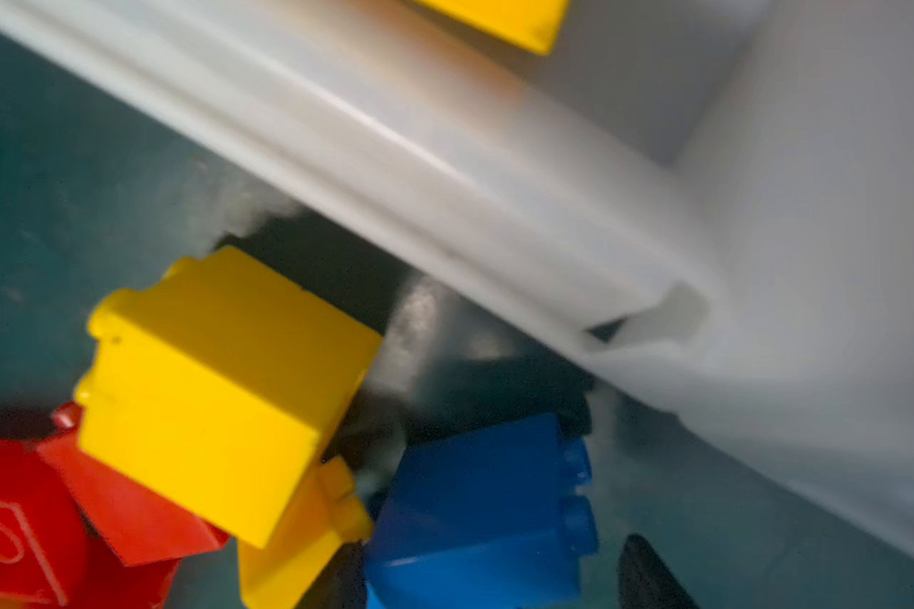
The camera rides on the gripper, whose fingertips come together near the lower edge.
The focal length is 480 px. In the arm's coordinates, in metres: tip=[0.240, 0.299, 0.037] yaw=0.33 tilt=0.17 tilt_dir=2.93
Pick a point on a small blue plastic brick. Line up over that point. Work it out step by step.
Small blue plastic brick: pixel (486, 529)
Where the gripper would land: (474, 573)
Error right in the image ≈ 0.003 m
Error up in the image ≈ 0.014 m
Image right, in the arm's axes = (cos(yaw), sin(yaw)) = (cos(0.33), sin(0.33)) = (0.946, 0.324)
Image up, in the arm's axes = (-sin(yaw), cos(yaw)) = (-0.324, 0.946)
Move = error right * image right + error up * image up = 0.003 * (0.946, 0.324) + 0.014 * (-0.324, 0.946) = (-0.002, 0.014) m
Goal = tip + move = (0.240, 0.299) + (-0.002, 0.014) = (0.238, 0.313) m
Distance to move = sqrt((-0.002)^2 + 0.014^2) = 0.014 m
Lined up to begin with (within 0.02 m)? 0.014 < 0.02, so yes
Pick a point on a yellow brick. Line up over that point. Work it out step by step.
Yellow brick: pixel (324, 523)
Where the gripper would land: (474, 573)
Error right in the image ≈ -0.032 m
Error up in the image ≈ 0.005 m
Image right, in the arm's axes = (cos(yaw), sin(yaw)) = (cos(0.33), sin(0.33)) = (0.946, 0.324)
Image up, in the arm's axes = (-sin(yaw), cos(yaw)) = (-0.324, 0.946)
Move = error right * image right + error up * image up = -0.032 * (0.946, 0.324) + 0.005 * (-0.324, 0.946) = (-0.032, -0.006) m
Goal = tip + move = (0.240, 0.299) + (-0.032, -0.006) = (0.208, 0.293) m
Distance to move = sqrt((-0.032)^2 + (-0.006)^2) = 0.033 m
Lined up to begin with (within 0.02 m)? 0.033 >= 0.02, so no
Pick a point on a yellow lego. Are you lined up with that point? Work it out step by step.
Yellow lego: pixel (215, 392)
Where the gripper would land: (474, 573)
Error right in the image ≈ -0.042 m
Error up in the image ≈ 0.039 m
Image right, in the arm's axes = (cos(yaw), sin(yaw)) = (cos(0.33), sin(0.33)) = (0.946, 0.324)
Image up, in the arm's axes = (-sin(yaw), cos(yaw)) = (-0.324, 0.946)
Move = error right * image right + error up * image up = -0.042 * (0.946, 0.324) + 0.039 * (-0.324, 0.946) = (-0.052, 0.023) m
Goal = tip + move = (0.240, 0.299) + (-0.052, 0.023) = (0.188, 0.322) m
Distance to move = sqrt((-0.052)^2 + 0.023^2) = 0.057 m
Lined up (within 0.02 m)? 0.057 >= 0.02, so no
